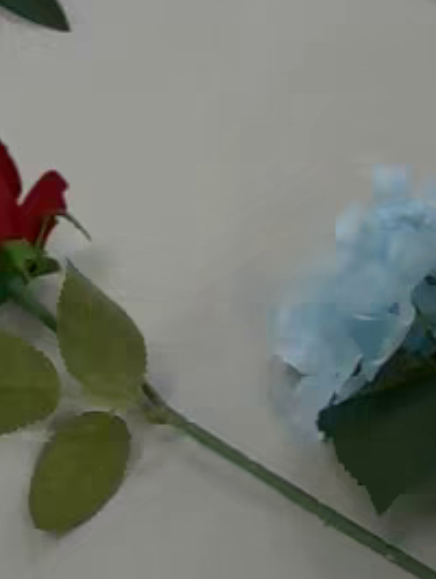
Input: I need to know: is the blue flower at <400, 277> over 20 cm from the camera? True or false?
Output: True
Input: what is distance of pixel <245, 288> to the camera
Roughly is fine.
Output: That's 43 cm.
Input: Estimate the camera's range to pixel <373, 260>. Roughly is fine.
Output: Roughly 36 cm.
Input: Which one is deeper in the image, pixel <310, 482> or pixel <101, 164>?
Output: Pixel <101, 164> is the farther one.
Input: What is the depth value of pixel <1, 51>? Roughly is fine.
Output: It's 49 cm away.
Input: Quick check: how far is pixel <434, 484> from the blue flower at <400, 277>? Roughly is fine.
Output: It's about 10 cm.
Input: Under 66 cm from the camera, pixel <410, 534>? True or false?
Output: True
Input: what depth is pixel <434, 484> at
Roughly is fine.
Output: The camera is 38 cm from pixel <434, 484>.
